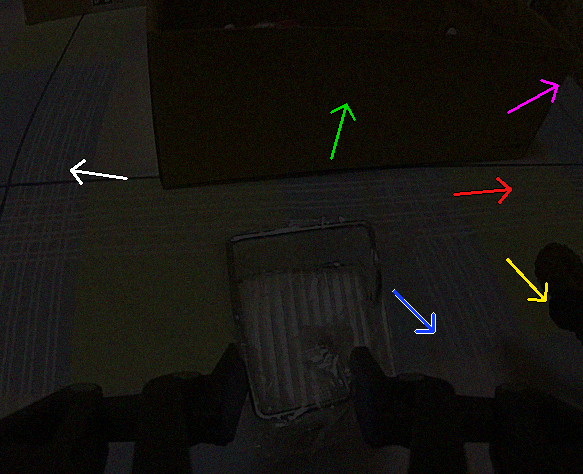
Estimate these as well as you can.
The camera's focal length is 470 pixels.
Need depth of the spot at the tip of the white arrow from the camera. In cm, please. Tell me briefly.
About 34.1 cm from the camera.
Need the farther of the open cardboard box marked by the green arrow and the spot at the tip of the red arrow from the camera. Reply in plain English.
The spot at the tip of the red arrow, by depth.
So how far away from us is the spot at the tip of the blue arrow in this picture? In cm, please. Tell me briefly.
About 28.9 cm.
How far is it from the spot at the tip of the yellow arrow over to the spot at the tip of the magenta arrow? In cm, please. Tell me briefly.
Approximately 18.2 cm.
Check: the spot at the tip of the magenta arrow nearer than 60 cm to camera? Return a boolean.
True
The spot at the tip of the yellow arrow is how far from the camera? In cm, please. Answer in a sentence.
The camera is 31.4 cm from the spot at the tip of the yellow arrow.
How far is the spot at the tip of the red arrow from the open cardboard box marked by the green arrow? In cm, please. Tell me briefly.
Estimated: 17.9 cm.
